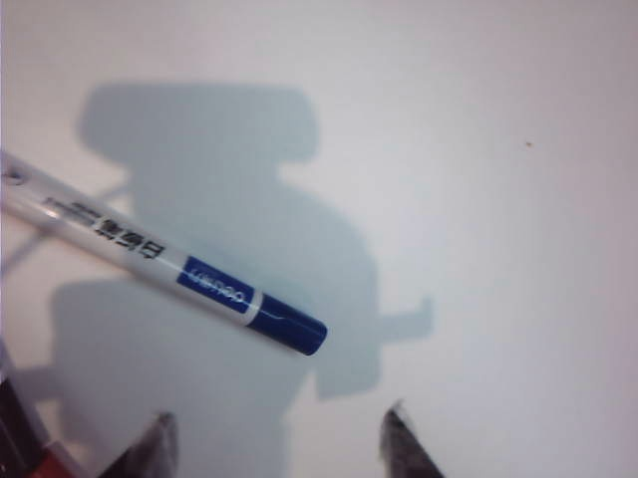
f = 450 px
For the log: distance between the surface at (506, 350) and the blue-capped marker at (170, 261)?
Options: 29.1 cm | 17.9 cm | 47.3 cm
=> 17.9 cm
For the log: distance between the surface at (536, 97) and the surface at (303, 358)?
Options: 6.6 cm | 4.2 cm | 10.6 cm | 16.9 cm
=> 16.9 cm
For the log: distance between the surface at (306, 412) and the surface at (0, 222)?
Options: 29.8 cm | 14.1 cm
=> 14.1 cm
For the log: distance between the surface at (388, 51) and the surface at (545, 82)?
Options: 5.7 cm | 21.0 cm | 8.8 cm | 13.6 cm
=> 8.8 cm
